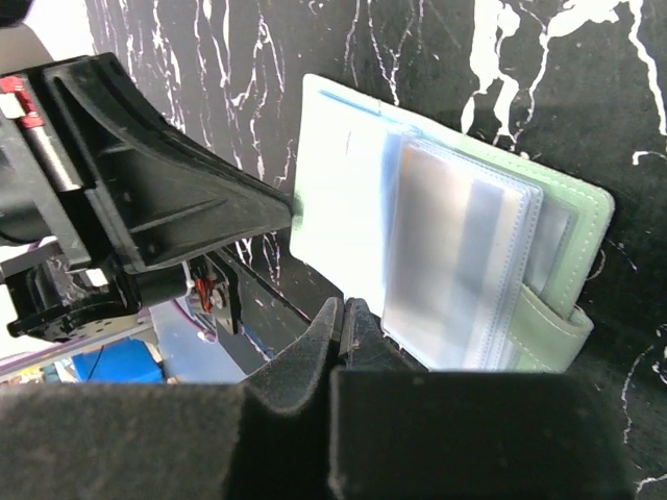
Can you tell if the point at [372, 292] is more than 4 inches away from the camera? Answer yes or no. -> yes
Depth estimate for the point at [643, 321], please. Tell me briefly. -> Looking through the camera, the point at [643, 321] is about 0.13 metres away.
